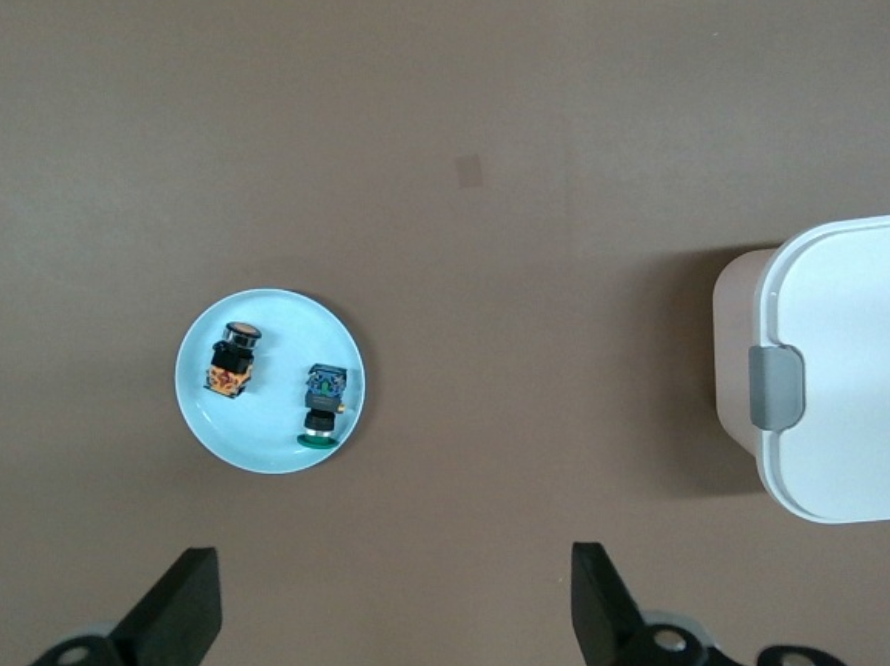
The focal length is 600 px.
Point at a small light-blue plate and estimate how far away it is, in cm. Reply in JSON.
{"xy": [271, 445], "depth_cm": 60.4}
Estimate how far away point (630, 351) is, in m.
0.597
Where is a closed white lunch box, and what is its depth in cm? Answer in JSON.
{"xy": [849, 366], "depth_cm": 44.3}
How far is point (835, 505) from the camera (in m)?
0.459
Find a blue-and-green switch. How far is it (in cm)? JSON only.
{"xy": [321, 402], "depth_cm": 56.9}
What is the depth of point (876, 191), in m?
0.577
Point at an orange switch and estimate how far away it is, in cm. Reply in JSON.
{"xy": [233, 360], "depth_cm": 56.3}
